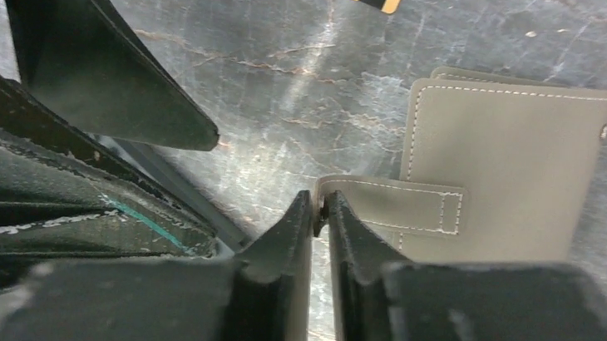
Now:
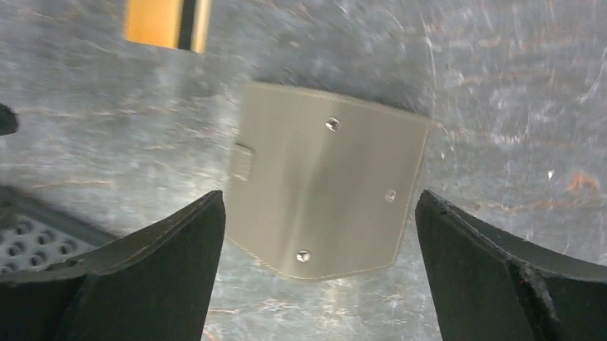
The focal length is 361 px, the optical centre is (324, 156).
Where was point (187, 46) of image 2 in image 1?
[377, 2]
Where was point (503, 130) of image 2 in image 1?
out of view
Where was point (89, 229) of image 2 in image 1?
[194, 192]
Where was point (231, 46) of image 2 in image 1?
[435, 16]
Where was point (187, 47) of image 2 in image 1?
[375, 4]
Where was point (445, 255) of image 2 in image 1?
on the gripper
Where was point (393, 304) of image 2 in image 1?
out of view
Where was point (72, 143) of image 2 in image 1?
[200, 88]
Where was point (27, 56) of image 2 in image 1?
out of view
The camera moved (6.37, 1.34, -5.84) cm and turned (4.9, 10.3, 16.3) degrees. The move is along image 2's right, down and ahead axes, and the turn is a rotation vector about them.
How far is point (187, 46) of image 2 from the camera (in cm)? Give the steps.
In image 1: (377, 2)
Lens distortion: small
With the camera's turn undone = (377, 2) rotated by (-4.9, -10.3, -16.3) degrees = (272, 38)
Disparity in x = 272 - 187 = 85 px
Pixels from centre = 272 - 324 = -52 px
Depth = (focal length * move right - pixels from centre * move ahead) / disparity = (361 * 6.37 - (-52) * (-5.84)) / 85 = (2299.57 - 303.68) / 85 = 1995.89 / 85 = 23.5 cm
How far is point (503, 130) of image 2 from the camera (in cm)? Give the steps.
In image 1: out of view, so can't triangulate
Depth ≈ 23.5 cm
